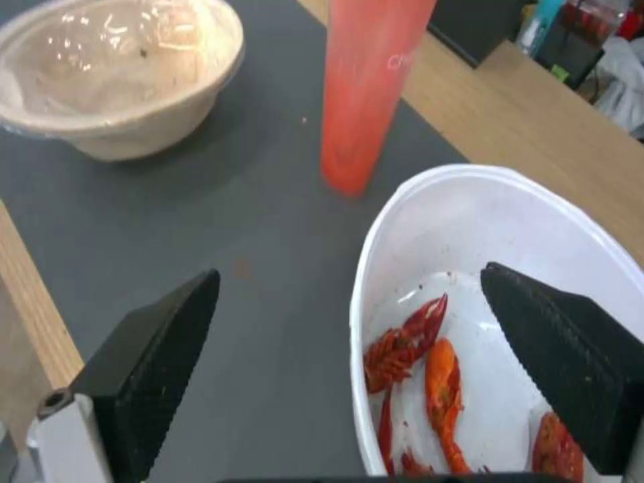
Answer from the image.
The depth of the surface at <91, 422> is 6.6 cm.
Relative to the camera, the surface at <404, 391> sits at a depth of 26.7 cm.
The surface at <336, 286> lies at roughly 29.9 cm from the camera.
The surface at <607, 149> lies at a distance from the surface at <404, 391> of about 43.6 cm.
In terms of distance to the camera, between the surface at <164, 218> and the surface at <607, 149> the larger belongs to the surface at <607, 149>.
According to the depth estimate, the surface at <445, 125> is 42.0 cm from the camera.
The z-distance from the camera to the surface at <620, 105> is 139.2 cm.
